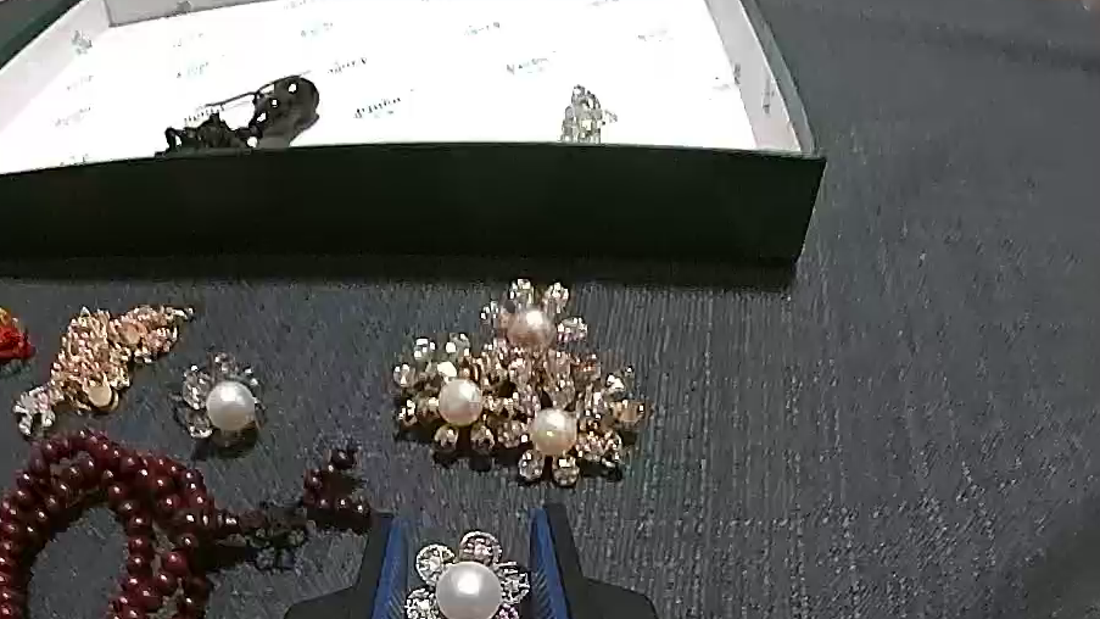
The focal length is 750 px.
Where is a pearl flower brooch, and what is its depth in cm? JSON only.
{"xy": [543, 405], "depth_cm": 15.0}
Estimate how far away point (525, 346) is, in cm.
15.0
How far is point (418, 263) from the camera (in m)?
0.195
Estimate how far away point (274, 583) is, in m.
0.137
